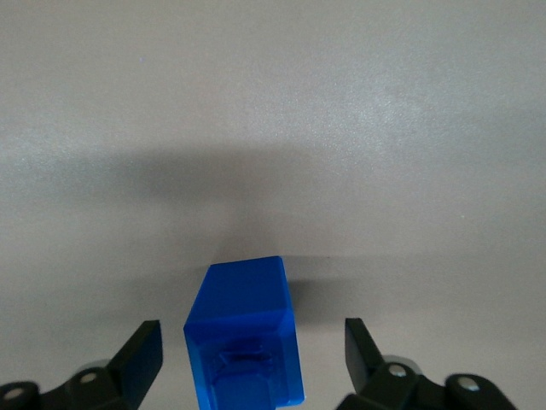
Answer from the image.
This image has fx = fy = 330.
What distance is there between pixel column 267, row 217 and pixel column 488, row 308 (centimeters)?
15 cm

Find the distance between pixel column 407, row 383 and the camera. Measure in centimeters.
9 cm

Let me know the depth of pixel column 300, row 142. Measure in centimeters.
19 cm

Estimate depth: pixel column 316, row 107. Measure in centimeters.
19 cm

Judge whether pixel column 267, row 217 lies more than 10 cm away from the camera. (yes/no)
Yes

How far is pixel column 444, row 255 away from pixel column 316, row 107 (centimeters)?
12 cm

please estimate depth for pixel column 459, row 329
Measure in centimeters.
21 cm

the depth at pixel column 444, row 255 (centimeters)?
20 cm

